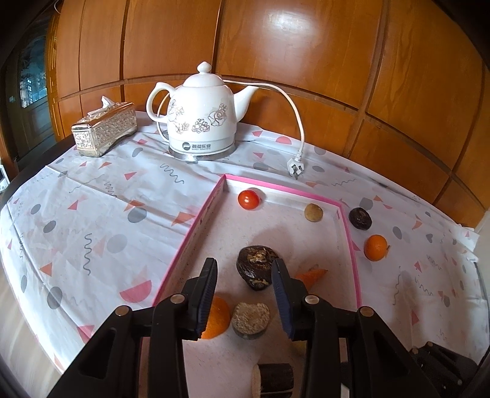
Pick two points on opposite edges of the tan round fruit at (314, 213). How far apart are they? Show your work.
Actual size ≈ 2.9 cm
Endpoints: (304, 208), (322, 217)
Apparent size = √((322 − 304)² + (217 − 208)²) = 20 px
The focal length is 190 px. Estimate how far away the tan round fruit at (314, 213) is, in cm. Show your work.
Depth = focal length × actual size / apparent size = 190 × 2.9 / 20 = 27.6 cm
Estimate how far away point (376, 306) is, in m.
0.176
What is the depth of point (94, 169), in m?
0.313
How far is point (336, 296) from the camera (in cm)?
18.1
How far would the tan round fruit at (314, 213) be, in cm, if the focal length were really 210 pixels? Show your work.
Depth = focal length × actual size / apparent size = 210 × 2.9 / 20 = 30.4 cm
